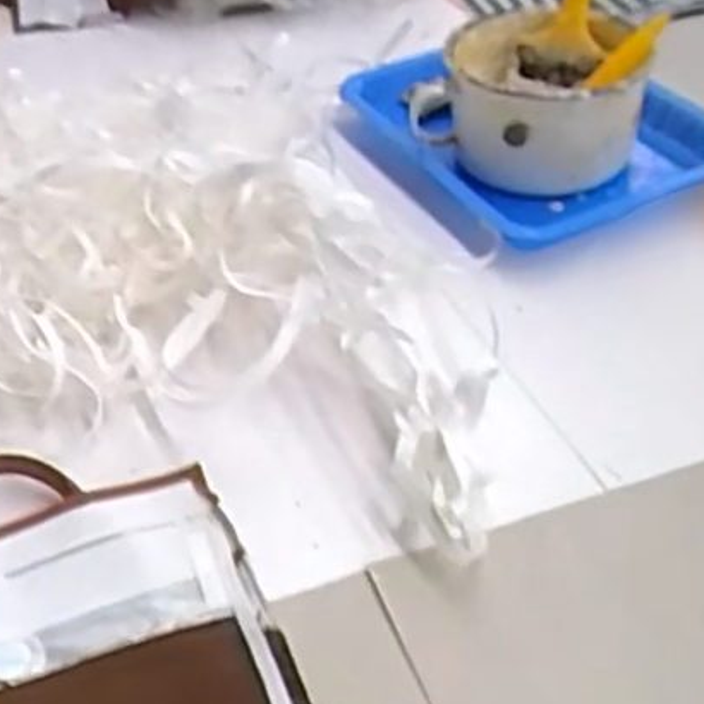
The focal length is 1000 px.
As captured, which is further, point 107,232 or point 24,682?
point 107,232

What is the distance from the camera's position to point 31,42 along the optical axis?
1.059 meters

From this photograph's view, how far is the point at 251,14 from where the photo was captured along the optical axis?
101.9 centimetres

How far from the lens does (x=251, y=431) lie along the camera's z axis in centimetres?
58.5

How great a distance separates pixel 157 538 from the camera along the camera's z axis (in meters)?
0.517

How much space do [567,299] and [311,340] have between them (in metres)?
0.173

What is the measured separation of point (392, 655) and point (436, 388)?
0.156 metres

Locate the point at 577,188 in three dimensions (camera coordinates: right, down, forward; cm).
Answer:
(16.1, -11.7, 72.5)

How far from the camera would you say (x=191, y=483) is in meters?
0.542

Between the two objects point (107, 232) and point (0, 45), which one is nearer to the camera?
point (107, 232)

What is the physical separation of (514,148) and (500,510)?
0.947 ft

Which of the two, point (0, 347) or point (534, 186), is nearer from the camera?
point (0, 347)

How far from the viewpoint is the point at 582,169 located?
71.1cm

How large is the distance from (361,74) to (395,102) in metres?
0.037

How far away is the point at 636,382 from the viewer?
2.107ft

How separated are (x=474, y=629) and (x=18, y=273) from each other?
0.380 m

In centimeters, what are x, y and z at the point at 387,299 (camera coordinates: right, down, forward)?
(2.1, -3.1, 59.8)

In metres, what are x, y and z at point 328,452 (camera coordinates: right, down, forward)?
(-0.013, 0.058, 0.575)

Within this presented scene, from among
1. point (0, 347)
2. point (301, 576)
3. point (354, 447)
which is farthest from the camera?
point (0, 347)

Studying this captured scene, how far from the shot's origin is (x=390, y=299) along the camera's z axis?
597 mm

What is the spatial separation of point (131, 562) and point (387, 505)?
0.139 meters

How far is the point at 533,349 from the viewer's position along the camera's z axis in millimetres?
657

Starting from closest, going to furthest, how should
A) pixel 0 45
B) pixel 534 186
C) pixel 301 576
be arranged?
pixel 301 576
pixel 534 186
pixel 0 45
